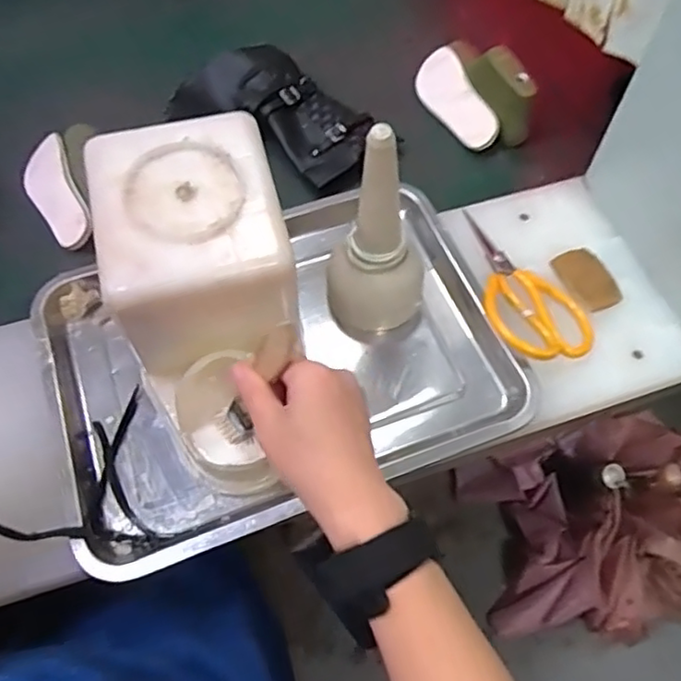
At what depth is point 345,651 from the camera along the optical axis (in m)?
1.15

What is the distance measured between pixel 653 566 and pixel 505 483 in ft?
0.90

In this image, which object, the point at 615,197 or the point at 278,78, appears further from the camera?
the point at 278,78

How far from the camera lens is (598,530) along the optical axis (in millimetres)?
1096

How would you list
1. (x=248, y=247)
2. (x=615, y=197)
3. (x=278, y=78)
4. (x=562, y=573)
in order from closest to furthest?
(x=248, y=247) < (x=615, y=197) < (x=278, y=78) < (x=562, y=573)

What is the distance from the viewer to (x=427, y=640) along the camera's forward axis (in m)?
0.32

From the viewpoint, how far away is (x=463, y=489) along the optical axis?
1247 millimetres

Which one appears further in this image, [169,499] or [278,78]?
[278,78]

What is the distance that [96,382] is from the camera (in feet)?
1.85

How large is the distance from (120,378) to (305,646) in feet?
2.60

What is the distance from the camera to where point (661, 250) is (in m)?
0.63

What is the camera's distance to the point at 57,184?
705 mm

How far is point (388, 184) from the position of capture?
476 millimetres

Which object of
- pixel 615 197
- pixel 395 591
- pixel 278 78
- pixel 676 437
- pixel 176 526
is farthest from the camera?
pixel 676 437

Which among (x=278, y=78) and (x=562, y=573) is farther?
(x=562, y=573)

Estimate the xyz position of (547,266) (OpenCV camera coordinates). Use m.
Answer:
(0.205, -0.073, 0.632)

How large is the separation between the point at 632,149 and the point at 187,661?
1.976ft

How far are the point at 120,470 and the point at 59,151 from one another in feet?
1.31

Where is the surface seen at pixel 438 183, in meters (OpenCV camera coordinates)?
(0.124, -0.198, 0.806)

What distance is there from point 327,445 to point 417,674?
0.12 metres

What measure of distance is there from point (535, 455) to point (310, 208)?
2.363 feet

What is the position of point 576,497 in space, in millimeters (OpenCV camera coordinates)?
(410, 274, 1114)

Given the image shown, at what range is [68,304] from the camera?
1.925 feet
